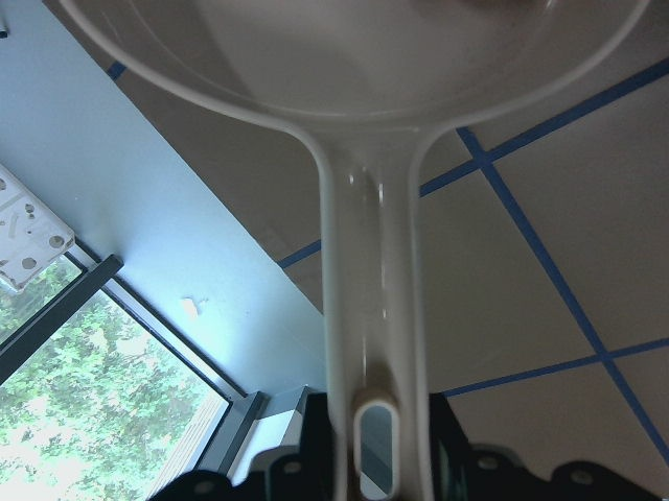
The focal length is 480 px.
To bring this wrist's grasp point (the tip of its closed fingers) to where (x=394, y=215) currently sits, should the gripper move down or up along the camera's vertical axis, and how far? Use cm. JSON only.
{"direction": "up", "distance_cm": 6.8}

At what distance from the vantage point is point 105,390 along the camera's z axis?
1.727 meters

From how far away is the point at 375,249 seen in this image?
0.466 feet

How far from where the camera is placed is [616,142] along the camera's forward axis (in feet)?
1.134

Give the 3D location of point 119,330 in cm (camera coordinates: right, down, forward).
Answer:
(-82.3, 29.5, 183.3)

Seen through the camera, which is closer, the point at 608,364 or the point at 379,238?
the point at 379,238

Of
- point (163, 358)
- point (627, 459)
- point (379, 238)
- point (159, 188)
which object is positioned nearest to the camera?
point (379, 238)

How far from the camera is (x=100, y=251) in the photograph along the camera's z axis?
1.784m

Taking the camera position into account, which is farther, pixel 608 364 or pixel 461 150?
pixel 608 364

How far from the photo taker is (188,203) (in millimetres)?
1508

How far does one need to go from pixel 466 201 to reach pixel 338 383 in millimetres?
301

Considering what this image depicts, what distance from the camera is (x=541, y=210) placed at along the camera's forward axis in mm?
392

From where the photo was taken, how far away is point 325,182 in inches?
5.74

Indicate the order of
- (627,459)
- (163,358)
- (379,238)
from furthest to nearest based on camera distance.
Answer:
(163,358), (627,459), (379,238)

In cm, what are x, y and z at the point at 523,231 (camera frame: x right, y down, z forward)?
(15.7, -1.8, 40.9)

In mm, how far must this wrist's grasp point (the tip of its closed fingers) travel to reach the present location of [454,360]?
380

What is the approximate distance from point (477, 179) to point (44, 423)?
1.676 metres

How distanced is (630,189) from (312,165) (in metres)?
0.252

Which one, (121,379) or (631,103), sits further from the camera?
(121,379)

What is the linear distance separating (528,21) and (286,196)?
0.289 m

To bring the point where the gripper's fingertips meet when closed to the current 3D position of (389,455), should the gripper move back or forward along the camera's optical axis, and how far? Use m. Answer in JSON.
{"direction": "back", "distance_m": 0.020}

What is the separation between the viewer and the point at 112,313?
1.830m

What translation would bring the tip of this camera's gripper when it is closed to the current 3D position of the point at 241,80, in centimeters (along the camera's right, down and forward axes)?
(-5.0, -12.5, 3.0)

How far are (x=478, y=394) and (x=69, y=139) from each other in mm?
1469

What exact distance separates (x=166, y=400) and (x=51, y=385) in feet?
1.419

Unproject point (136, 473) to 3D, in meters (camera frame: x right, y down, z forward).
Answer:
(-0.719, 0.792, 1.732)

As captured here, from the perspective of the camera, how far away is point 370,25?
0.195m
